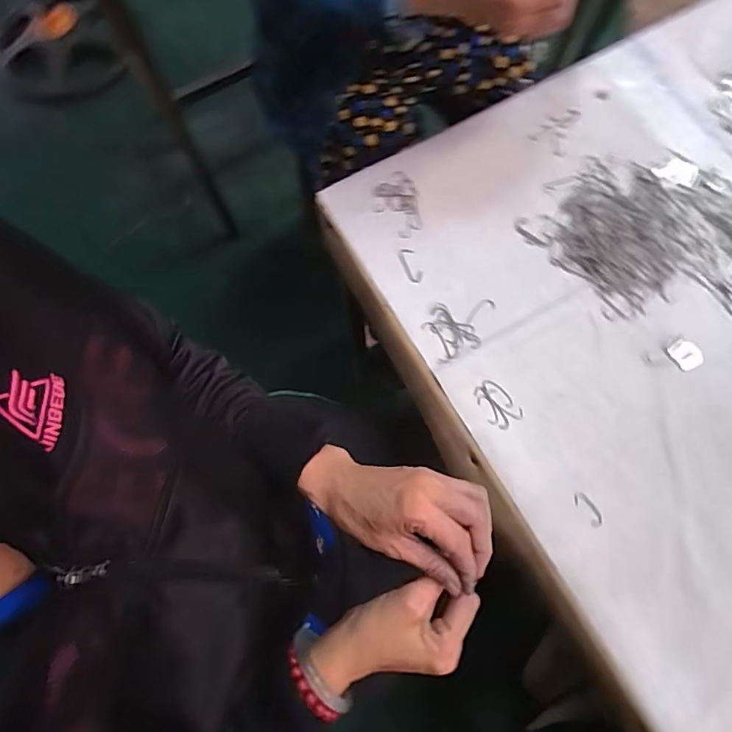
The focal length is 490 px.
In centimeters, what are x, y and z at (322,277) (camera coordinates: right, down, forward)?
(-14.0, -28.0, 156.5)

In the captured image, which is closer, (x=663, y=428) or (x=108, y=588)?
(x=108, y=588)

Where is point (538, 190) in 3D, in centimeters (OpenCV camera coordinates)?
(20.5, -20.8, 58.2)

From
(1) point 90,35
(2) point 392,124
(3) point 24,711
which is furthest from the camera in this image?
(1) point 90,35

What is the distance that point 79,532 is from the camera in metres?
0.240

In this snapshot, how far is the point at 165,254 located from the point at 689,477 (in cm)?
162.0

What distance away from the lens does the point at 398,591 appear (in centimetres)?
36.0

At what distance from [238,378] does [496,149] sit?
16.43 inches

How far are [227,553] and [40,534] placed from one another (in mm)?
110

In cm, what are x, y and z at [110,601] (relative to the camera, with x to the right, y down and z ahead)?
(-13.1, 12.0, 25.2)

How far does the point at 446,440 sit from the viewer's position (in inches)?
20.58

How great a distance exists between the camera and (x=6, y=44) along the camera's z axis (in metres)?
1.831

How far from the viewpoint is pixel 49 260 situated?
1.787 meters

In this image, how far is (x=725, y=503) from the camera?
48.1cm

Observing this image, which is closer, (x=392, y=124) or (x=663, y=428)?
(x=663, y=428)

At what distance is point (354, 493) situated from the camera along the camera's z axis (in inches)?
14.14

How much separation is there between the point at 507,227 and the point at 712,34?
385mm

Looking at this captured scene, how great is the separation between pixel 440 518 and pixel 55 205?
198.9 centimetres

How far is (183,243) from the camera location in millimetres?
1643

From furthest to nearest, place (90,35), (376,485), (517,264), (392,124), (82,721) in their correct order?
(90,35) → (392,124) → (517,264) → (376,485) → (82,721)

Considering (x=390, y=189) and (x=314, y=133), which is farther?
(x=314, y=133)

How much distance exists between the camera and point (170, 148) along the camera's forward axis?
5.236ft

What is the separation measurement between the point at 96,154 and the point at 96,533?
6.286 ft
